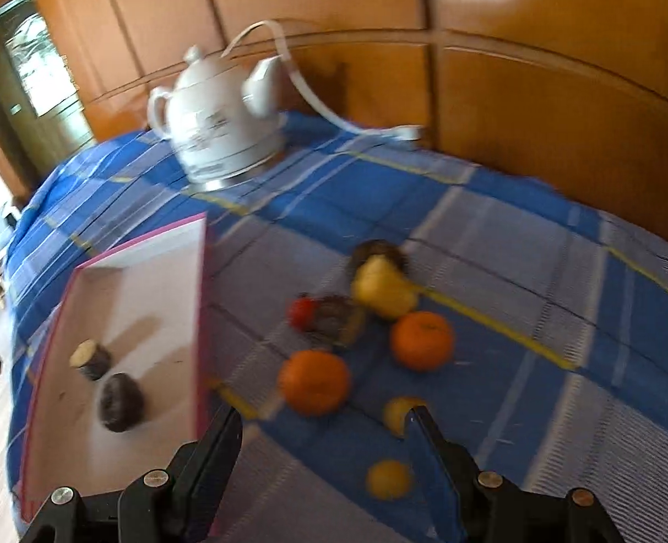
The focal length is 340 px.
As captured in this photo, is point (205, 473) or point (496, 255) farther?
point (496, 255)

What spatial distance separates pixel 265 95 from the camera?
0.370 meters

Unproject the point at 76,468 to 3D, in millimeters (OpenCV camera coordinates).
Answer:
(-211, 151, 180)

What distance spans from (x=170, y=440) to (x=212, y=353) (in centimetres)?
7.6

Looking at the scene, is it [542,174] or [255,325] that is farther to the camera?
[542,174]

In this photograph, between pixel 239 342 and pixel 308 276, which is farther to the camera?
pixel 308 276

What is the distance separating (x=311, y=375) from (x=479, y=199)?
260 millimetres

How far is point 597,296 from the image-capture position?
0.229 metres

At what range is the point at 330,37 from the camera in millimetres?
397

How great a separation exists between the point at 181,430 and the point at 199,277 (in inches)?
4.78

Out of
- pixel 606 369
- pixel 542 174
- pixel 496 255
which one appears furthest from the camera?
pixel 542 174

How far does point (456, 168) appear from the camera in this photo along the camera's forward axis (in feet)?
1.237

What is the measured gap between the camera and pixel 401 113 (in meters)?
0.430

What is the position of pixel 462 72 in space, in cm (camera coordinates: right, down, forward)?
(15.3, -24.3, 33.4)

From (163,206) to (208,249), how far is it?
18.7cm

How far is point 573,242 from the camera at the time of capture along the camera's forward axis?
0.273 meters

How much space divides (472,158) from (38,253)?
76.1 centimetres

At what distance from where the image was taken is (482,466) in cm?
16.4

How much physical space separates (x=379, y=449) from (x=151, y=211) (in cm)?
42.3

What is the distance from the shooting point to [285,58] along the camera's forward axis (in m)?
0.374

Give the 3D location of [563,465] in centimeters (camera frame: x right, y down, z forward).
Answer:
(14.8, 11.5, 15.1)

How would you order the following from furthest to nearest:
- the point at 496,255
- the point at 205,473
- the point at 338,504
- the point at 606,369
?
the point at 496,255
the point at 606,369
the point at 338,504
the point at 205,473

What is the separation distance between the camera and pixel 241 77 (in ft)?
1.196
